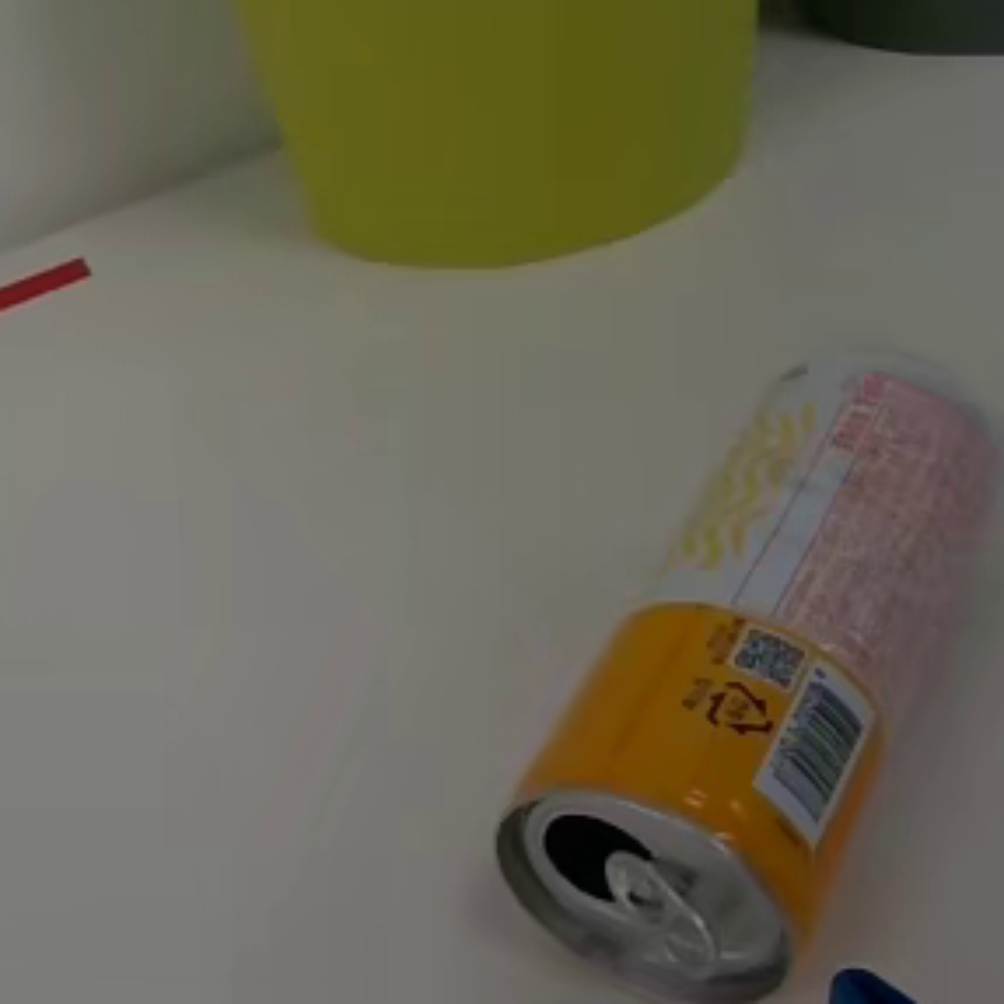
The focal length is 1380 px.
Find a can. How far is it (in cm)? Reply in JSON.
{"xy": [715, 778], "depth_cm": 21.3}
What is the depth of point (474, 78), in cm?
39.7
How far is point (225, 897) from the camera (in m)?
0.276
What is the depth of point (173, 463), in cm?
40.2
